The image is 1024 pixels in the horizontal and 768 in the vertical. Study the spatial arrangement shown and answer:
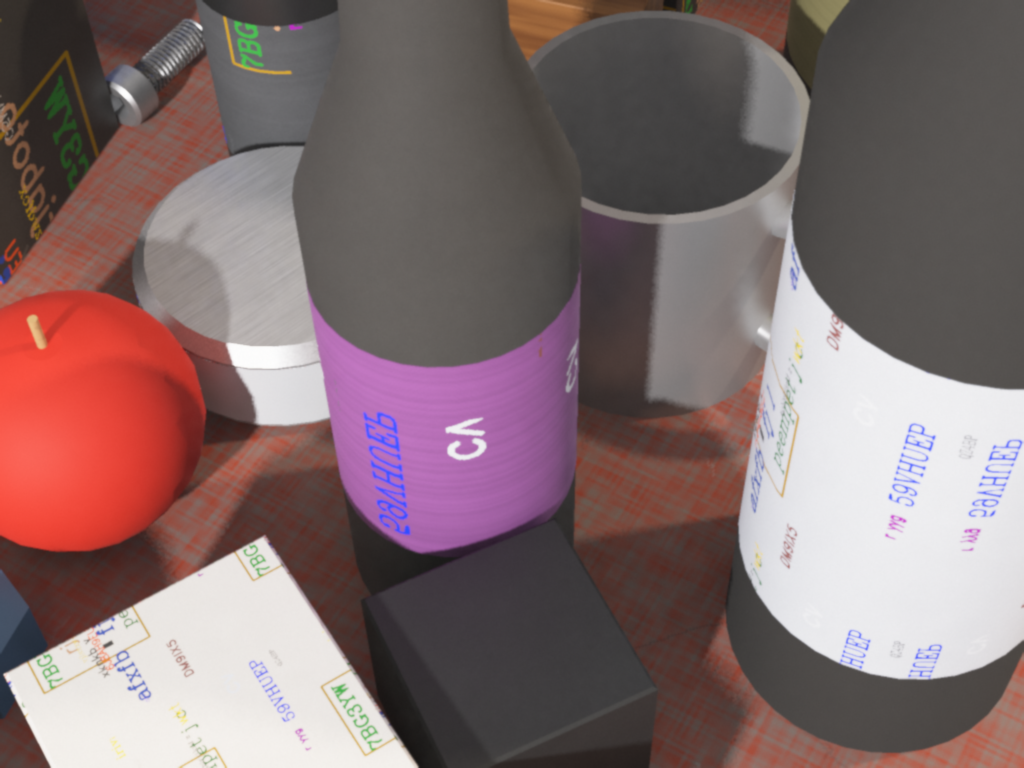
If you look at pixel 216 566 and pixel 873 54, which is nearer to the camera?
pixel 873 54

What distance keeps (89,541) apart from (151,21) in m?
0.232

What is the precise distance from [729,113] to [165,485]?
0.190 metres

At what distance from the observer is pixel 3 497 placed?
1.354ft

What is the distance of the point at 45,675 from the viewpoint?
14.22 inches

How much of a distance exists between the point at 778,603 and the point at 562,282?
0.098 meters

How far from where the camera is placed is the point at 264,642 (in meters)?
0.365

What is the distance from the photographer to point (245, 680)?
0.360m

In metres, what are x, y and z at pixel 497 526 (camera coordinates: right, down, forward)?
(-0.003, 0.034, 0.396)

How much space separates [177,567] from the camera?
450 mm

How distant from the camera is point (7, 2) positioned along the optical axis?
0.472 m

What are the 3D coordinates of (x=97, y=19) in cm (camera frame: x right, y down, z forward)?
(-14.6, -12.9, 58.7)

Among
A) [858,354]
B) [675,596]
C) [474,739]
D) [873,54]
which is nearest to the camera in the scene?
[873,54]

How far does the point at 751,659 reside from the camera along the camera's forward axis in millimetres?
418

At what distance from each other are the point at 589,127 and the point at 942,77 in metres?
0.231

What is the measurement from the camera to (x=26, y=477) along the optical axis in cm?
40.9

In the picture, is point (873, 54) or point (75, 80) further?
point (75, 80)

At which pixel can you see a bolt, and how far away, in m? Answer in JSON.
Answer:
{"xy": [152, 73], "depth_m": 0.550}
